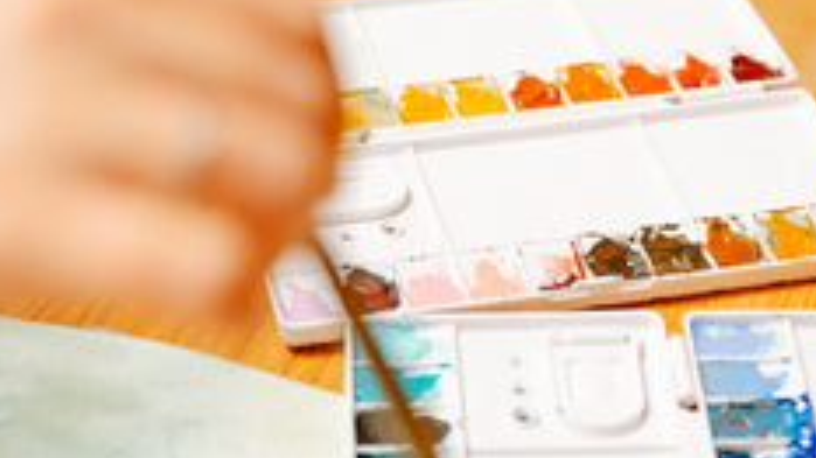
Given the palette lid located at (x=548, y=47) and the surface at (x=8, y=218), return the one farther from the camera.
Farther: the palette lid located at (x=548, y=47)

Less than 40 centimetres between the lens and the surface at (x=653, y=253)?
no

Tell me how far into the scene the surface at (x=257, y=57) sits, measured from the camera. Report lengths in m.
About 0.59 metres from the camera.

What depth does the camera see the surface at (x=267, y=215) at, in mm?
Its depth is about 583 millimetres.

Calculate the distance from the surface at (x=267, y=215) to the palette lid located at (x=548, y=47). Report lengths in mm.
Around 369 millimetres.

